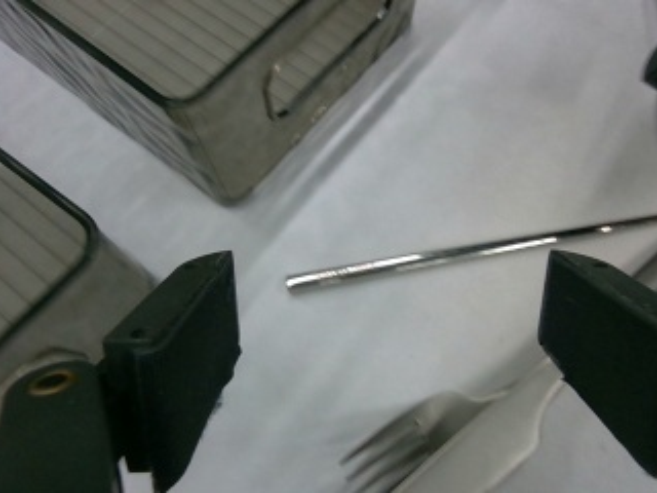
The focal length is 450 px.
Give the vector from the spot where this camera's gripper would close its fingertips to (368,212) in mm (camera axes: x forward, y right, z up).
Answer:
(96, 3, 23)

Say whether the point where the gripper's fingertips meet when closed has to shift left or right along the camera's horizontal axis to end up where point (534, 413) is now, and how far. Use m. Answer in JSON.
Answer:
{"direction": "right", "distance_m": 0.061}

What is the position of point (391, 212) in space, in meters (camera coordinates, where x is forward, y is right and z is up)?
(0.208, 0.030, 0.016)

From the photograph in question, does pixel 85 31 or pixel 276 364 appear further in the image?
pixel 85 31

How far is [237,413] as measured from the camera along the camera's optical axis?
0.18 m

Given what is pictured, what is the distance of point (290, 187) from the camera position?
213 mm

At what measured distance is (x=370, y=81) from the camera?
0.23 metres

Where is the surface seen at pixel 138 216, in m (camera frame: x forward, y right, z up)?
(0.210, -0.087, 0.014)

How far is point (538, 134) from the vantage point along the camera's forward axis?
0.725 feet

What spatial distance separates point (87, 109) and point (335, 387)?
18.4cm

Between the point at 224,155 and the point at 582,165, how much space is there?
17.1cm

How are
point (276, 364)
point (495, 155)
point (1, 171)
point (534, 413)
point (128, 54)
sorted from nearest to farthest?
point (1, 171) → point (534, 413) → point (276, 364) → point (495, 155) → point (128, 54)

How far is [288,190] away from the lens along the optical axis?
8.39 inches

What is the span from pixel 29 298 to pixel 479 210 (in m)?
0.18

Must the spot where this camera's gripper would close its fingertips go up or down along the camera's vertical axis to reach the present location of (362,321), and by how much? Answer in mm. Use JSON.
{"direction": "down", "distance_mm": 25}

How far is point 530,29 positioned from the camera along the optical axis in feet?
0.80

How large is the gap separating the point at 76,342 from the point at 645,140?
26.7 centimetres

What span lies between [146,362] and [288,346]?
12.8 cm

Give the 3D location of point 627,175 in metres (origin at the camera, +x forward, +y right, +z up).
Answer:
(0.212, 0.149, 0.035)

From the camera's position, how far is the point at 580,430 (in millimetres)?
174

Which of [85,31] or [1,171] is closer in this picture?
[1,171]

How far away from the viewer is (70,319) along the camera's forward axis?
13.3 centimetres

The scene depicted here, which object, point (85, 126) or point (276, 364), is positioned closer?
point (276, 364)

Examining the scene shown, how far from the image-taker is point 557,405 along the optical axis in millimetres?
177

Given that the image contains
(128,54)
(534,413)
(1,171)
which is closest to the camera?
(1,171)

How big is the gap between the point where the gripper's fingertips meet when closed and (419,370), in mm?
86
